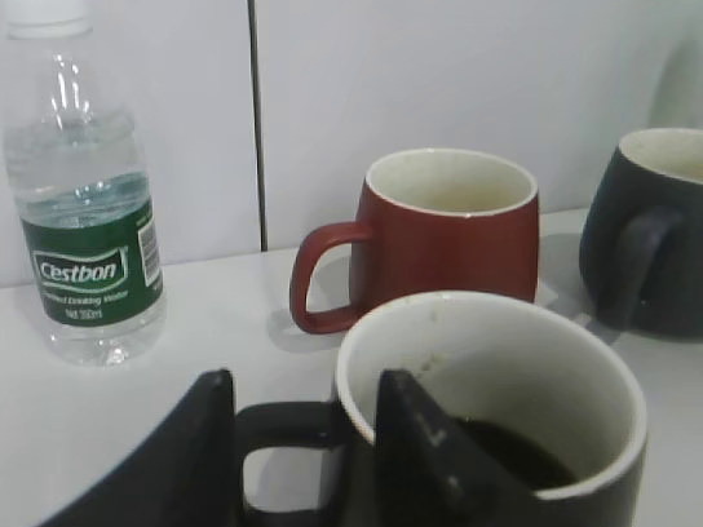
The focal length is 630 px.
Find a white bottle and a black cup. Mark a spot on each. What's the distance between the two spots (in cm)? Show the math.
White bottle: at (75, 164), depth ≈ 27.1 cm
Black cup: at (641, 248), depth ≈ 28.2 cm
Gap across the image ≈ 24.8 cm
Depth gap = 28.2 − 27.1 = 1.1 cm
Total distance = √(gap across the image² + depth gap²) = √(24.8² + 1.1²) = 24.8 cm
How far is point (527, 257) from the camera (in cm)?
28.6
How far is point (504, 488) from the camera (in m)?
0.078
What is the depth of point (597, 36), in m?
0.403
